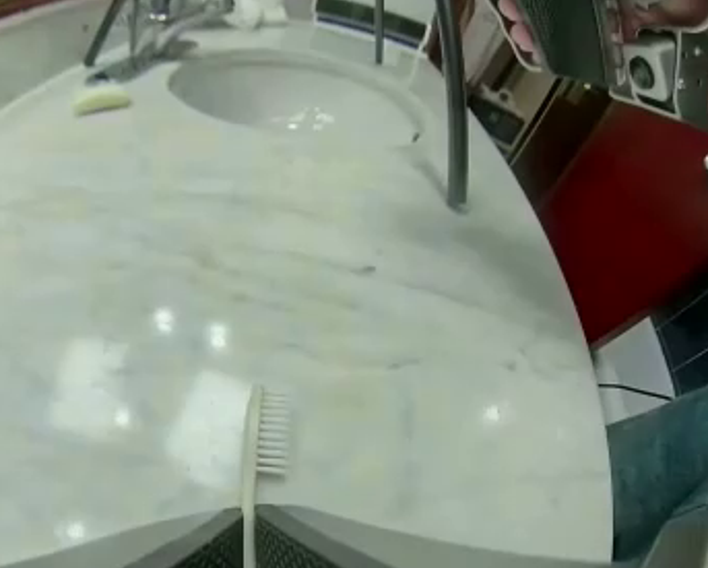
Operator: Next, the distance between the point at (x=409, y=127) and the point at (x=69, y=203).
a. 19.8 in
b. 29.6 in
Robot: a
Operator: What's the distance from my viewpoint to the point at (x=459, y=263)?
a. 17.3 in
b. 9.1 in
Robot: b
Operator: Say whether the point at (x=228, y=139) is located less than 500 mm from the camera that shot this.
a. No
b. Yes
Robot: b
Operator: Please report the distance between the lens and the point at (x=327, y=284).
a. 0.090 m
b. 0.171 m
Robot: b
